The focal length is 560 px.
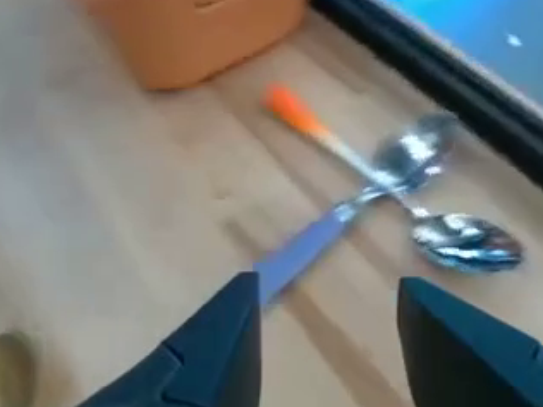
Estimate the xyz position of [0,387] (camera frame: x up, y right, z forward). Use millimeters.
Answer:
(-76, -111, 232)

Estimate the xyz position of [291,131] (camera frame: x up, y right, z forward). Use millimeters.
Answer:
(41, 12, 315)

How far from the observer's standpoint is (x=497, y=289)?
247mm

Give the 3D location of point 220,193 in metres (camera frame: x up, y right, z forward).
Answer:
(0.005, -0.026, 0.295)

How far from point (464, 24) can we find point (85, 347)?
173.5 cm

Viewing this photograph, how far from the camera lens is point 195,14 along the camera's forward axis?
296mm

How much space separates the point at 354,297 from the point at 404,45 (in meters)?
0.16

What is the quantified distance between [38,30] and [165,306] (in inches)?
9.63

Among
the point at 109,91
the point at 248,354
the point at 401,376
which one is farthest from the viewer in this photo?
the point at 109,91

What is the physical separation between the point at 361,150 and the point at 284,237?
68mm

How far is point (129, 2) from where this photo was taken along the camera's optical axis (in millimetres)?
276

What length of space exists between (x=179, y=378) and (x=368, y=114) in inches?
10.66

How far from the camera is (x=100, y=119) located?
0.34 m

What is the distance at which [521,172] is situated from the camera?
0.28 m

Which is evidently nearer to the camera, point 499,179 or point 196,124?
point 499,179

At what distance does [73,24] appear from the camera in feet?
1.29

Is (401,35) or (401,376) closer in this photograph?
(401,376)

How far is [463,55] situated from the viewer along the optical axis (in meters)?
0.31

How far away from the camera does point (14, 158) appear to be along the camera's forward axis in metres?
0.32

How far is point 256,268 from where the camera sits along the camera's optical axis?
10.35 inches

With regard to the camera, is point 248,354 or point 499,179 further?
point 499,179

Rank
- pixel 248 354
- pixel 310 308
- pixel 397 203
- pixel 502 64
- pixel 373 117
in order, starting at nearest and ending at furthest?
pixel 248 354 → pixel 310 308 → pixel 397 203 → pixel 373 117 → pixel 502 64
